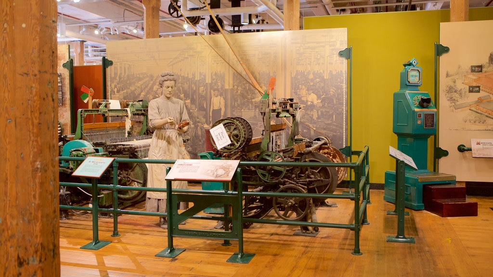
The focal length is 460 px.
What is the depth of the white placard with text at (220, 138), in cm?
454.3
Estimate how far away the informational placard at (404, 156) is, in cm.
474.6
